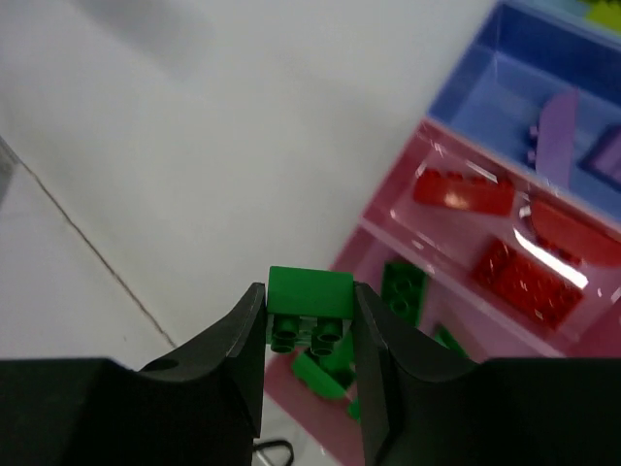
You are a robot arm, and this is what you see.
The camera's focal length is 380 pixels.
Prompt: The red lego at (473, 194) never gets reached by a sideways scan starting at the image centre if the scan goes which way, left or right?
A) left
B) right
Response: A

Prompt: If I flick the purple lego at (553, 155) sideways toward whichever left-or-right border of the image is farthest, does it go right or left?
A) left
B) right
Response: A

